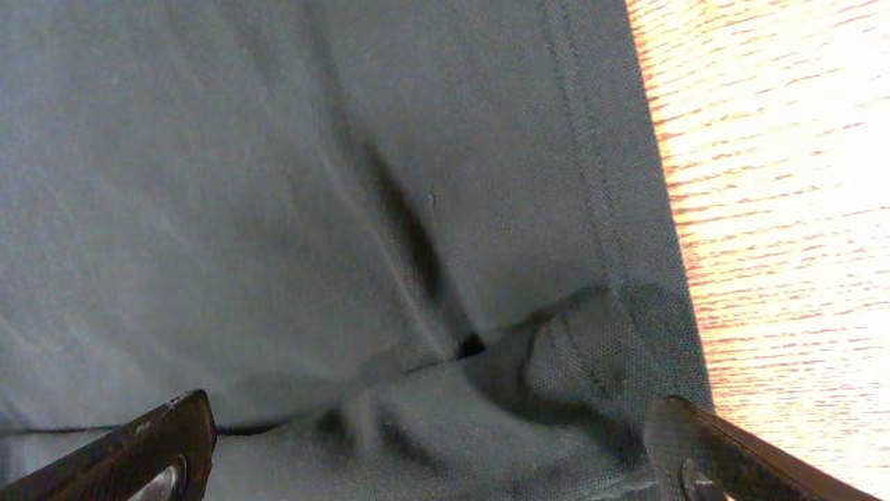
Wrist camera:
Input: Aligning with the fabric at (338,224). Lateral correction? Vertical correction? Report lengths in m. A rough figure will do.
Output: Left: 0.04m, then up: 0.01m.
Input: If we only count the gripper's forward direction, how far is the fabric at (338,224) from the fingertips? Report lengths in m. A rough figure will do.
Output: 0.07m.
